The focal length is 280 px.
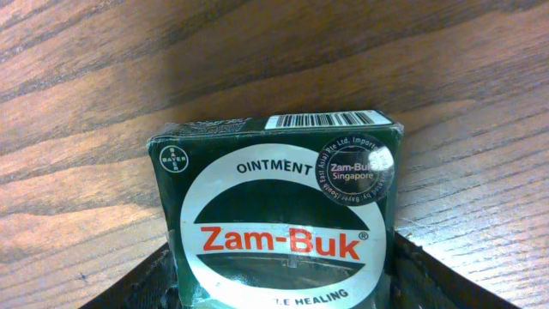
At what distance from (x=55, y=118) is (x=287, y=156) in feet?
0.30

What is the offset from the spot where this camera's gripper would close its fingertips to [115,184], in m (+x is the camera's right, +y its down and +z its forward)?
(-0.060, -0.023, 0.011)

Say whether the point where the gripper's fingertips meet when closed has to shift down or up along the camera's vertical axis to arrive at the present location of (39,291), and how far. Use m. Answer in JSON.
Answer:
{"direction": "down", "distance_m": 0.030}

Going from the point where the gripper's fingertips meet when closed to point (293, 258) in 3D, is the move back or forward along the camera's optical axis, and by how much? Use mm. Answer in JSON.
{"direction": "back", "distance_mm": 19}

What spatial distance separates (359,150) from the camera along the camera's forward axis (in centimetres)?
6.8

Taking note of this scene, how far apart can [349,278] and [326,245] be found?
1.2 centimetres

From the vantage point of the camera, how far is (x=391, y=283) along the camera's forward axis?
78 millimetres

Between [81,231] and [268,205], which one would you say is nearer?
[268,205]

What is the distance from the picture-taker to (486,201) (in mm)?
89

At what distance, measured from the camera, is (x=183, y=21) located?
8.6 centimetres

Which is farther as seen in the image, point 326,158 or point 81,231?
point 81,231

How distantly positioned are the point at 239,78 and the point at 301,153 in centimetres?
3.5

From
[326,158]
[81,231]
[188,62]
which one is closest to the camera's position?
[326,158]

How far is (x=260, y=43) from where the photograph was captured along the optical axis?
84 millimetres

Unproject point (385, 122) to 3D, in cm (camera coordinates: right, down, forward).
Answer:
(2.9, -0.8, 7.1)

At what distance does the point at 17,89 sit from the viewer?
0.10 m

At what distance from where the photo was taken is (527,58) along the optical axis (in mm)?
76

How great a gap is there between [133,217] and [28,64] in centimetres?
6.5

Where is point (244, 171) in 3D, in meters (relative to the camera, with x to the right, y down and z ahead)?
(-0.007, 0.005, 0.071)

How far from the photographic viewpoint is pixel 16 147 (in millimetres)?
107

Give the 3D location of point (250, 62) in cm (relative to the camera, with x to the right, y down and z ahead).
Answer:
(-0.7, -2.8, 8.6)

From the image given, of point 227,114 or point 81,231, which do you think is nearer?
point 227,114

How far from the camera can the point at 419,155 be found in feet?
0.29

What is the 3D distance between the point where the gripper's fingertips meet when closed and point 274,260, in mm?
20

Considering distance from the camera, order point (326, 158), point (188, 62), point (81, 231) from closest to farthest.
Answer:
point (326, 158), point (188, 62), point (81, 231)

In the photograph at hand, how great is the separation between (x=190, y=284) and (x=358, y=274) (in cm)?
4.8

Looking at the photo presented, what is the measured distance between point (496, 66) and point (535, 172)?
0.04 meters
